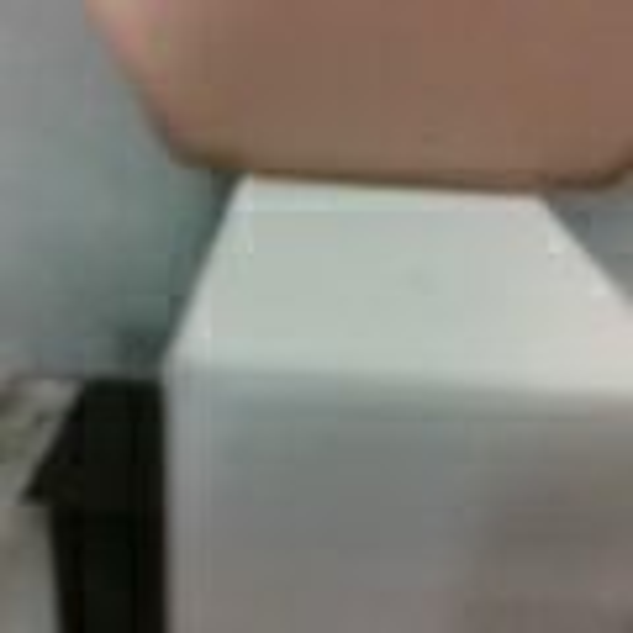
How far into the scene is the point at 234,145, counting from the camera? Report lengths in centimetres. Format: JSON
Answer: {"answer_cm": 7.0}
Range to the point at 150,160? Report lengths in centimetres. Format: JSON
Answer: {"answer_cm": 6.9}
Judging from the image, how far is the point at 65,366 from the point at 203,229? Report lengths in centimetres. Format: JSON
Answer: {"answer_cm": 1.8}
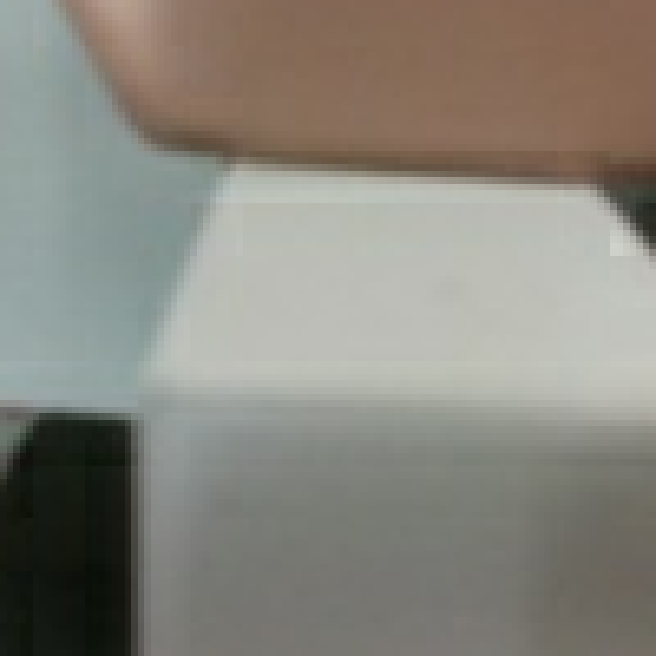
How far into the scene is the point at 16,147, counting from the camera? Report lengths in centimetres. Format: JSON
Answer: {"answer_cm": 25.0}
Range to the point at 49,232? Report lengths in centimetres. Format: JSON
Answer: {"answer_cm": 26.0}
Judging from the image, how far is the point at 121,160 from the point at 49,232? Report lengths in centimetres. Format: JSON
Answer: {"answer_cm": 2.7}
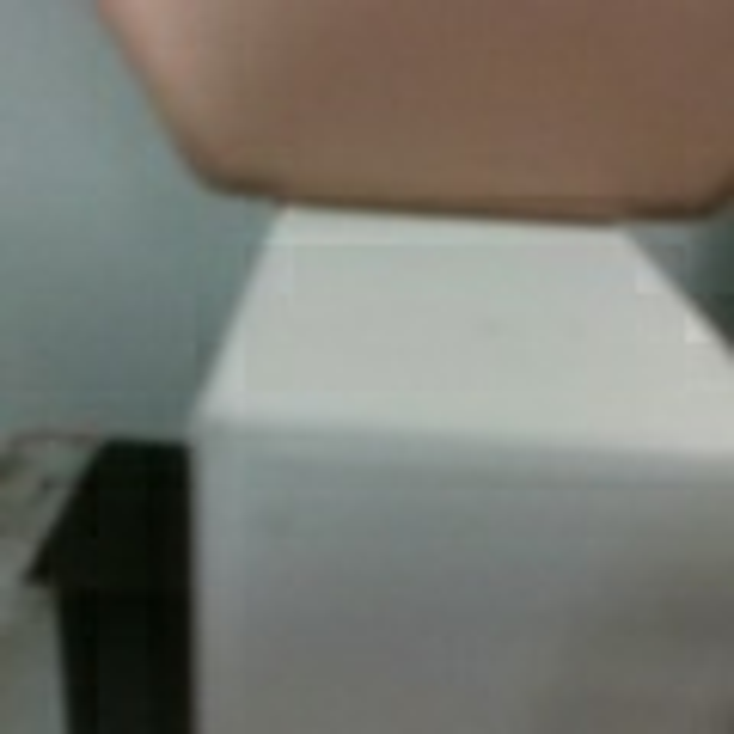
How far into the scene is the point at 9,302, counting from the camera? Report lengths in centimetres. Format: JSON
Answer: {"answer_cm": 9.5}
